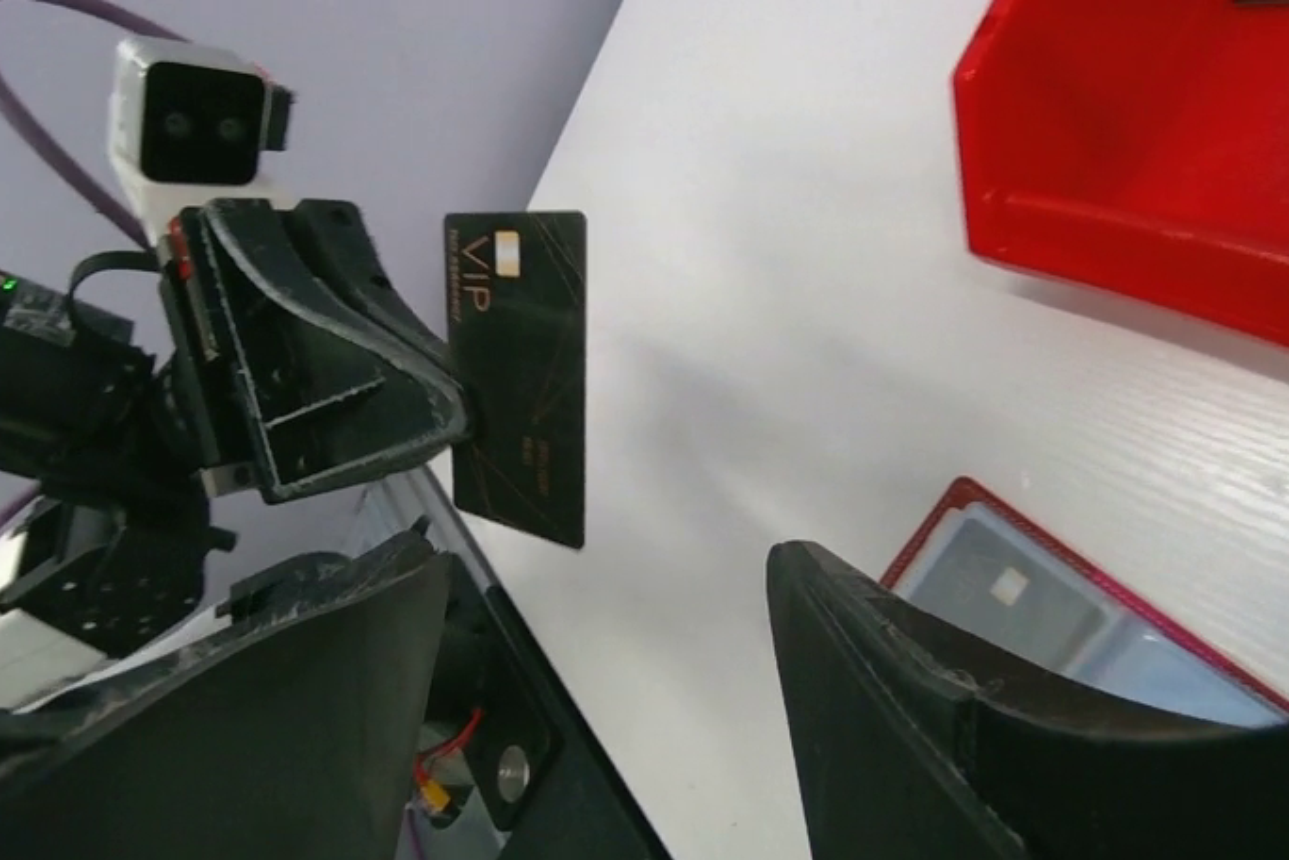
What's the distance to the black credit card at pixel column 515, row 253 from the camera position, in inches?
8.1 in
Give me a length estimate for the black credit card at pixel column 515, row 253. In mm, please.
83 mm
